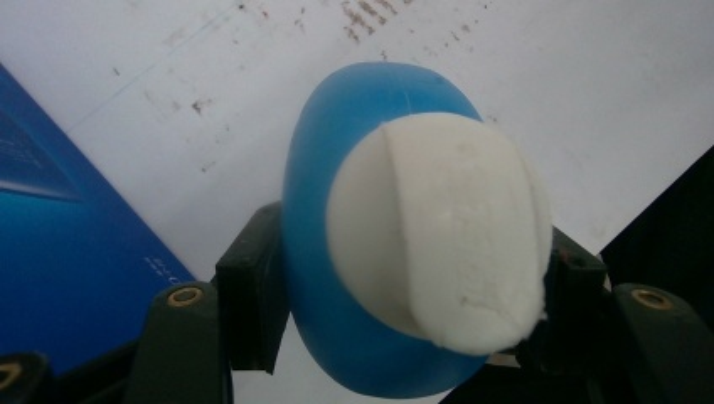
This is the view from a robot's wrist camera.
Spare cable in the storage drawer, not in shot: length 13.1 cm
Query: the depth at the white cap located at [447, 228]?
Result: About 5.9 centimeters
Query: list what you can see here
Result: blue object with a white top, black gripper jaws, marked white surface, blue sheet
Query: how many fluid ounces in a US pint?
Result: There are 16 US fluid ounces in a US pint.
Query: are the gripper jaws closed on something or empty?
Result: closed on something
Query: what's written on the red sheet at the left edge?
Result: that sheet is blue, not red
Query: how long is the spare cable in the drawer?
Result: The spare cable is 13.1 cm long.
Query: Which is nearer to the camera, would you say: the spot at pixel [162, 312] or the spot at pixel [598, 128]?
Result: The spot at pixel [162, 312]
